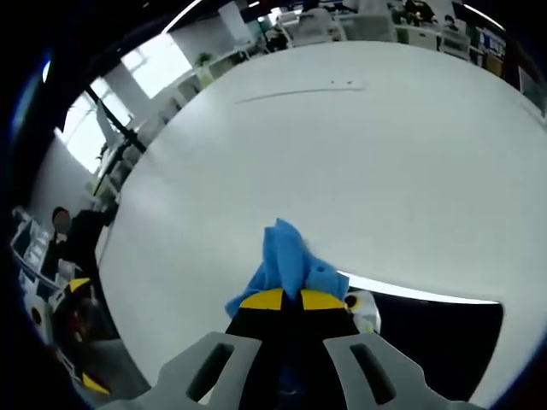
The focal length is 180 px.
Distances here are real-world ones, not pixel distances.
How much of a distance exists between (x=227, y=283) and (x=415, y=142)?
25.8cm

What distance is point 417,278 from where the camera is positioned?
0.103 metres

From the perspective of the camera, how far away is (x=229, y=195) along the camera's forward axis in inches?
8.49

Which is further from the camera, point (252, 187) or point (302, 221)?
point (252, 187)

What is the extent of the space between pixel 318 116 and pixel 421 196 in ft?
0.590

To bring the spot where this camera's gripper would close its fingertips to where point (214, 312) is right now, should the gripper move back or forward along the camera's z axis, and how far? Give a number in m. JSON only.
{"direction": "forward", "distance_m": 0.019}

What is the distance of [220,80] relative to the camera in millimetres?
659

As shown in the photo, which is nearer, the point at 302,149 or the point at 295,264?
the point at 295,264

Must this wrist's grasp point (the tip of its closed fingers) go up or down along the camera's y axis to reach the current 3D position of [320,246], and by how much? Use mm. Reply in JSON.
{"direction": "up", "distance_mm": 25}

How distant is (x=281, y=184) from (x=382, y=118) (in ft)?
0.548

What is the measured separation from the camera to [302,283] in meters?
0.109

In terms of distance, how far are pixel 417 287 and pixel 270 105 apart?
35.4cm

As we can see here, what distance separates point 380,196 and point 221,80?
85.4 centimetres

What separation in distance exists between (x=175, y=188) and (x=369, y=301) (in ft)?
1.054

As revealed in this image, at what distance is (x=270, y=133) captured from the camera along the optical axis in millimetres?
251

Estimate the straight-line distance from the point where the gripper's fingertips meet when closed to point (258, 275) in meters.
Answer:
0.030

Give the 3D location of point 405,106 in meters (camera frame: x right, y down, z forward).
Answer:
(0.186, -0.157, 0.192)

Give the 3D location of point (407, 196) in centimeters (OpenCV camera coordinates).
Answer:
(11.5, -1.2, 13.7)

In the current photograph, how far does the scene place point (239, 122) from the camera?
30.9cm

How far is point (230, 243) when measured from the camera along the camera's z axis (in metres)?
0.180

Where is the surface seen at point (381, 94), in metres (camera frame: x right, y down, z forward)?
(0.165, -0.193, 0.222)

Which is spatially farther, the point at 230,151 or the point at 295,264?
the point at 230,151

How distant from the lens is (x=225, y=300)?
5.90 inches

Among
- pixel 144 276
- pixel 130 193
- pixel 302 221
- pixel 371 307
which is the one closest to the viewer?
pixel 371 307

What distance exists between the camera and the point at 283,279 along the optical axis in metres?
0.111

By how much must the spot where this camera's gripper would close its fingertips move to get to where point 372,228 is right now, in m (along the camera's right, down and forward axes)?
(0.064, -0.040, 0.010)

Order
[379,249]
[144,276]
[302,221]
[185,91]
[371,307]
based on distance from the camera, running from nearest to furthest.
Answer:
[371,307] → [379,249] → [302,221] → [144,276] → [185,91]
